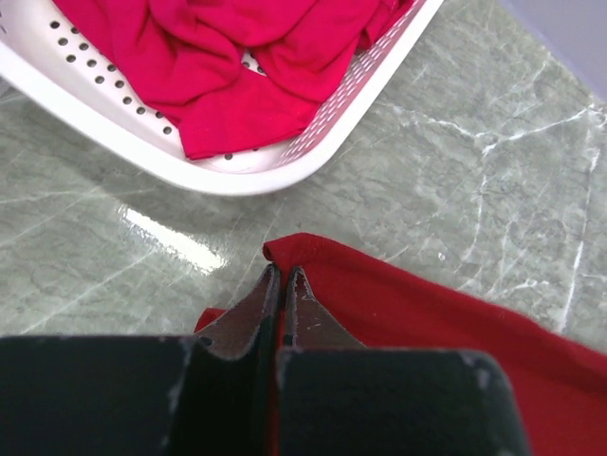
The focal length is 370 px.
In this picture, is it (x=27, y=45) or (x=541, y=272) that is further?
(x=541, y=272)

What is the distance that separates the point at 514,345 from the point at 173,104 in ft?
0.99

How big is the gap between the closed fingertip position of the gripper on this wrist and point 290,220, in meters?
0.13

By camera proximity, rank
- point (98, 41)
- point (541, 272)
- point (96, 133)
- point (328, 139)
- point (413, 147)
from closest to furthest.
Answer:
point (96, 133)
point (328, 139)
point (98, 41)
point (413, 147)
point (541, 272)

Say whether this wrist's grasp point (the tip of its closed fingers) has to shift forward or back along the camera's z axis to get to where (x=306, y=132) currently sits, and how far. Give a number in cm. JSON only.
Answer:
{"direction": "forward", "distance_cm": 10.2}

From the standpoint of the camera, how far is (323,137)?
0.20 meters

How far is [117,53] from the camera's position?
234 mm

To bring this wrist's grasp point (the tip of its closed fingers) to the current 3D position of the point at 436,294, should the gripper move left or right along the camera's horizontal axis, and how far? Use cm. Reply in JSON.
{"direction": "right", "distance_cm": 10.0}

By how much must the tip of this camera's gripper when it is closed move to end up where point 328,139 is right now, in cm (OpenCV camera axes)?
(2.0, -6.6, 4.8)

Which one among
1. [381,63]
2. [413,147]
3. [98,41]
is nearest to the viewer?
[381,63]

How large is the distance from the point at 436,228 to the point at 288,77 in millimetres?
173

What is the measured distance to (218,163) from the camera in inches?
10.24

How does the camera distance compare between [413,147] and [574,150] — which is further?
[574,150]

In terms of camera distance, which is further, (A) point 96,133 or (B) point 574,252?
(B) point 574,252

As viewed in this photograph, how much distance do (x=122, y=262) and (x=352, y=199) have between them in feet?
0.56

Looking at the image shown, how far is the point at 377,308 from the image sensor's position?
251 mm

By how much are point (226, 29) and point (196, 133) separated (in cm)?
7.2

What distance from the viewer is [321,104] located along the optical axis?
10.89 inches

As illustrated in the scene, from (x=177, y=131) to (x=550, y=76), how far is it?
0.39 m

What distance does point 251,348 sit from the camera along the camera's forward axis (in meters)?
0.07

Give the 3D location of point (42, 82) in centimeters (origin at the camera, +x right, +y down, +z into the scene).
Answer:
(-11.1, -6.3, 15.7)

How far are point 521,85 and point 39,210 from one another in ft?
1.42

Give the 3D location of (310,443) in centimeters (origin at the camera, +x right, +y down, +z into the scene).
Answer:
(0.1, 1.6, 2.8)

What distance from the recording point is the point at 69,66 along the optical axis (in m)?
0.24

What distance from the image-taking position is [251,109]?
0.868 feet

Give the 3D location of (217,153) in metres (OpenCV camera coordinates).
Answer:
(-0.057, -0.052, 0.252)

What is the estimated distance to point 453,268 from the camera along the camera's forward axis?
317 mm
